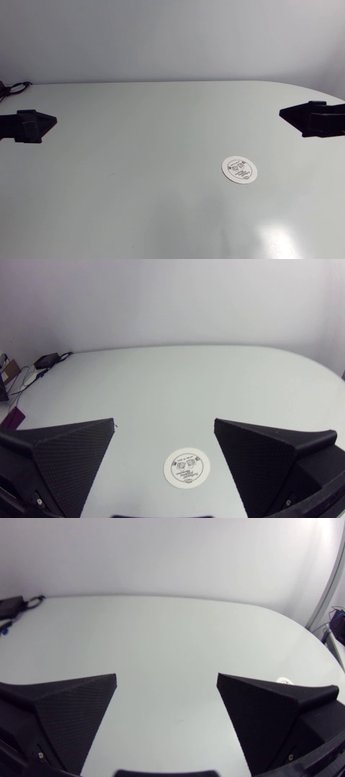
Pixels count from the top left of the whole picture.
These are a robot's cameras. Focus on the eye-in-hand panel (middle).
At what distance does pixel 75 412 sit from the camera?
529mm

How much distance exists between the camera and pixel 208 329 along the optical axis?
662mm

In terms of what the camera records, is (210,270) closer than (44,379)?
Yes

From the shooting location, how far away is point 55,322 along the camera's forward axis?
817 millimetres

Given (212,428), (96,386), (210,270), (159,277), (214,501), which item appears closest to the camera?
(214,501)

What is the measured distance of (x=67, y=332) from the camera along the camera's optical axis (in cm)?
85.5

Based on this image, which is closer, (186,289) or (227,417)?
(227,417)

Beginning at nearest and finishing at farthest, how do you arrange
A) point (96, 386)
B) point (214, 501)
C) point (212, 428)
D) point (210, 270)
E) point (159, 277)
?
point (214, 501)
point (212, 428)
point (210, 270)
point (159, 277)
point (96, 386)

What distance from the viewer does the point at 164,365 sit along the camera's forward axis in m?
0.652

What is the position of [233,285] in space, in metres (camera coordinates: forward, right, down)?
(0.500, 0.236, -0.383)

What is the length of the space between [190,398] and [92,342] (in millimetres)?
714

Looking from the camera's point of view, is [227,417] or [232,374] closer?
[227,417]

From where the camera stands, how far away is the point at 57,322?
2.671 feet

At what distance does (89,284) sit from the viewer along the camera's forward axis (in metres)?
0.606

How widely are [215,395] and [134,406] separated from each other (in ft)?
0.826

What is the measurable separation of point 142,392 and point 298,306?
28.13 inches

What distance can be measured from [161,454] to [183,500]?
0.124m

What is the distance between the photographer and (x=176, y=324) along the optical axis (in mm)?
683

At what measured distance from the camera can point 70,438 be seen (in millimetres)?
62

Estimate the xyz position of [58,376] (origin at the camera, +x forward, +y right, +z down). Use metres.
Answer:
(0.783, -0.651, -0.065)

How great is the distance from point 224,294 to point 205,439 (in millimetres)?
523

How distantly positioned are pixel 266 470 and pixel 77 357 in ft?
3.657

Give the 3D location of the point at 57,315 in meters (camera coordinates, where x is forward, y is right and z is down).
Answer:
(0.773, -0.721, -0.448)
